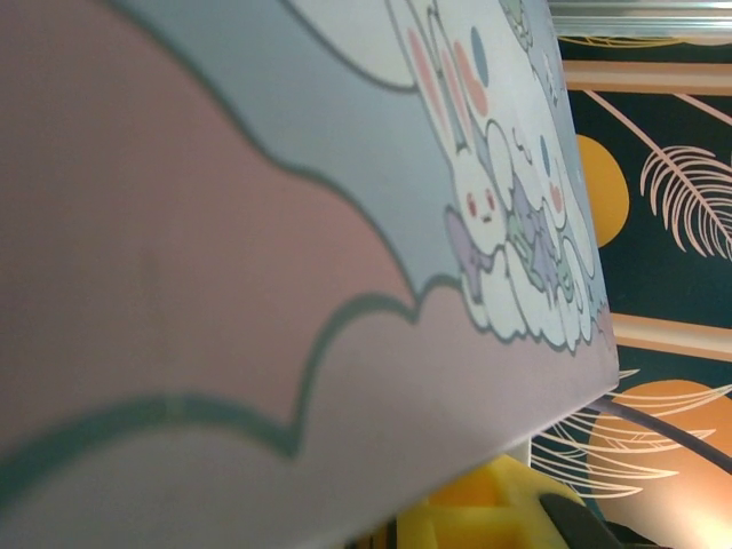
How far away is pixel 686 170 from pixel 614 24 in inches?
8.89

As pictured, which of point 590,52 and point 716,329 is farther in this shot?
point 590,52

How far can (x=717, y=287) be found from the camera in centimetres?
59.2

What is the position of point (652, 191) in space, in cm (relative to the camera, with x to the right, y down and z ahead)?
(39.6, -11.7, 61.5)

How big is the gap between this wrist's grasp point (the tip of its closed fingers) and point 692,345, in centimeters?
66.7

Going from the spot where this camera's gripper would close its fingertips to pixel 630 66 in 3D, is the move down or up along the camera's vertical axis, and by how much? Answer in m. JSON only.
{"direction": "up", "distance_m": 0.329}

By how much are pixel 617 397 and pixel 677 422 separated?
7.9 cm

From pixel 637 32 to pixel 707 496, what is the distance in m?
0.630

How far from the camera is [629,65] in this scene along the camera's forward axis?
2.060 ft

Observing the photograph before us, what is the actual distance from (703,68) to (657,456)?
52.8cm

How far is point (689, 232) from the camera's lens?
23.73 inches

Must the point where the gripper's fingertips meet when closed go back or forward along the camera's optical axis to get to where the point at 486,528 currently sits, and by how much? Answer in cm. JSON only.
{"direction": "back", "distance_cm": 3.5}

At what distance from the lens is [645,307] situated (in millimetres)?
611

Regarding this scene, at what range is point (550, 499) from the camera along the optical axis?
6.1cm

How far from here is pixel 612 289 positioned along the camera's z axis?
24.44 inches

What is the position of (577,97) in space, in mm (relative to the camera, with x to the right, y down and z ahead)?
(305, -257, 642)

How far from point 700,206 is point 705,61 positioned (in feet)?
0.648

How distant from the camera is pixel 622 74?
629 mm

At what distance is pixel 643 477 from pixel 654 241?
0.318 m

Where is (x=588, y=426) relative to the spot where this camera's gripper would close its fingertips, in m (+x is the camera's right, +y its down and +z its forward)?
(0.308, 0.171, 0.525)

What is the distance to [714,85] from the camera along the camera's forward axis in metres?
0.603

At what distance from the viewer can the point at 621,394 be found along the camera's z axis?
0.612m

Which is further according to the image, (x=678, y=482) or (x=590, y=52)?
(x=590, y=52)

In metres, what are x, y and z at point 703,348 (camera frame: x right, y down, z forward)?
(0.450, 0.094, 0.592)
